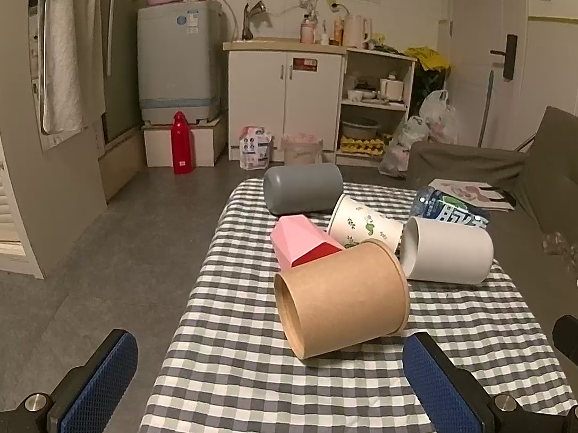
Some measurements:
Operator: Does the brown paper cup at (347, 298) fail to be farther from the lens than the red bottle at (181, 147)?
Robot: yes
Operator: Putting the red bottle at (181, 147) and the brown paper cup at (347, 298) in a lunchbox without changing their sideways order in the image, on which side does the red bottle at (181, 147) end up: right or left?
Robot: left
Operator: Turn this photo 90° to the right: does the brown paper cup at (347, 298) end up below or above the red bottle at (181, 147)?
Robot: below
